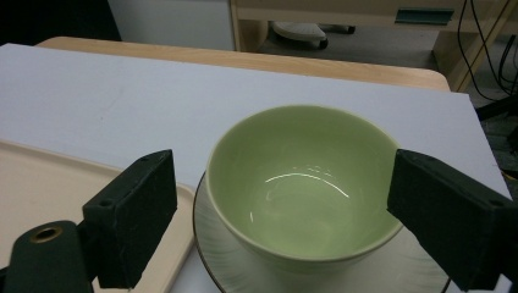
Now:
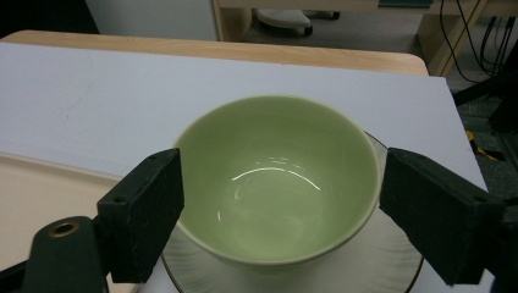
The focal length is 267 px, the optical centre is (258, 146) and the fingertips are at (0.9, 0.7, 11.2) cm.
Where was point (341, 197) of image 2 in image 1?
[372, 205]
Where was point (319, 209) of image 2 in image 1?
[348, 216]
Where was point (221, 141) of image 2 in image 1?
[255, 146]
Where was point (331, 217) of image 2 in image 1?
[361, 224]
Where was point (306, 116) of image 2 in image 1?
[337, 126]
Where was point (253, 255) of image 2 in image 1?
[284, 253]
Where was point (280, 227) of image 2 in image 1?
[310, 231]
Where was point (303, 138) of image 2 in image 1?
[334, 147]
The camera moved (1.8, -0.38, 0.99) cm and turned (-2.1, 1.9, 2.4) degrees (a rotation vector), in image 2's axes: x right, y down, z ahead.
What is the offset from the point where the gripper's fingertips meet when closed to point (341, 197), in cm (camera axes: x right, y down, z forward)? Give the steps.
Match in image 1: (372, 205)
Lens distortion: small
With the camera's turn undone = (372, 205) rotated by (2.1, -1.9, -2.4) degrees = (363, 190)
Shift in x = 363 − 341 = 22 px
Pixels from centre = 363 − 258 = 105 px
Depth = (focal length × move right − pixels from centre × move ahead) / shift = (267 × 1.8 − 105 × 0.99) / 22 = (480.6 − 103.95) / 22 = 376.65 / 22 = 17.1 cm
Right of the camera = (x − centre x) × depth / focal length = (341 − 258) × 17.1 / 267 = 5.3 cm
Down from the camera = (y − centre y) × depth / focal length = (197 − 146) × 17.1 / 267 = 3.3 cm
Offset = (right, down, depth) − fingertips = (5.3, 3.3, 17.1) − (0.9, 0.7, 11.2) = (4.4, 2.6, 5.9) cm
Is that point where the fingertips would close? no
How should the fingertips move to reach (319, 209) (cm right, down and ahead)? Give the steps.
Match in image 1: (348, 216)
Lens distortion: small
With the camera's turn undone = (348, 216) rotated by (2.1, -1.9, -2.4) degrees = (340, 201)
Shift in x = 340 − 319 = 21 px
Pixels from centre = 340 − 258 = 82 px
Depth = (focal length × move right − pixels from centre × move ahead) / shift = (267 × 1.8 − 82 × 0.99) / 21 = (480.6 − 81.18) / 21 = 399.42 / 21 = 19.0 cm
Right of the camera = (x − centre x) × depth / focal length = (319 − 258) × 19.0 / 267 = 4.3 cm
Down from the camera = (y − centre y) × depth / focal length = (209 − 146) × 19.0 / 267 = 4.5 cm
Offset = (right, down, depth) − fingertips = (4.3, 4.5, 19.0) − (0.9, 0.7, 11.2) = (3.4, 3.8, 7.8) cm
Is that point where the fingertips would close? no
